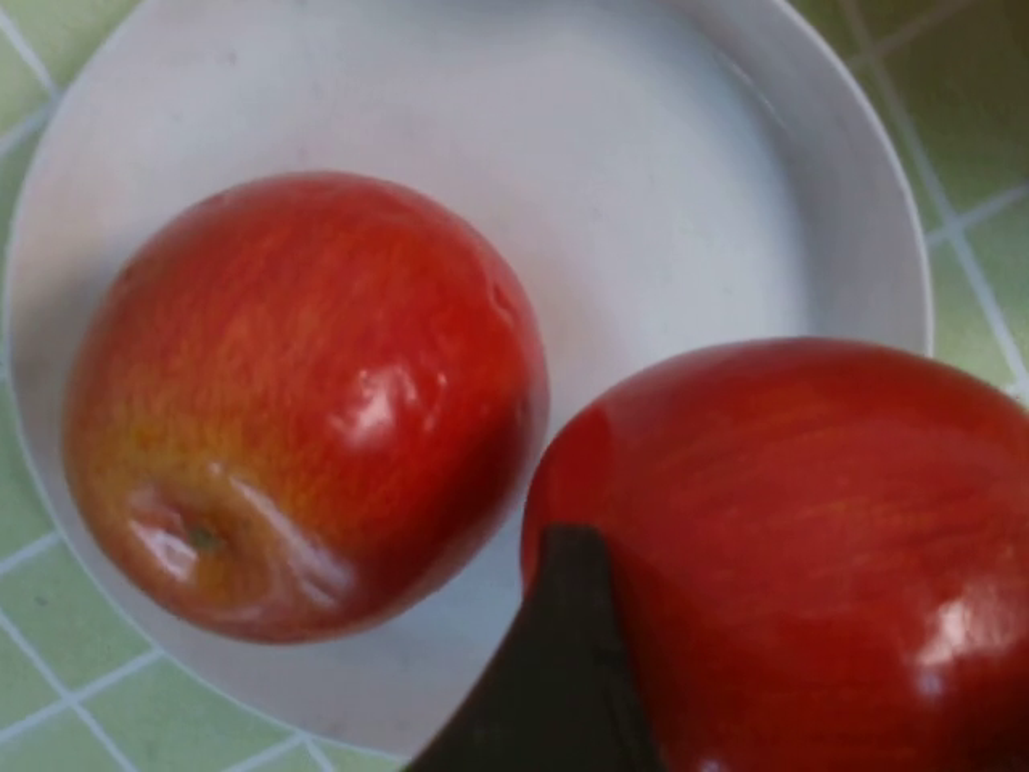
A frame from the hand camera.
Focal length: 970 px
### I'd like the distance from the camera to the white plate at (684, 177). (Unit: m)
approx. 0.201 metres

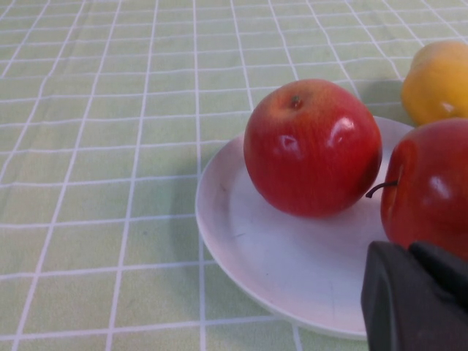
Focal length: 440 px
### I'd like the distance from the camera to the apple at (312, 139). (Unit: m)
approx. 0.227 metres

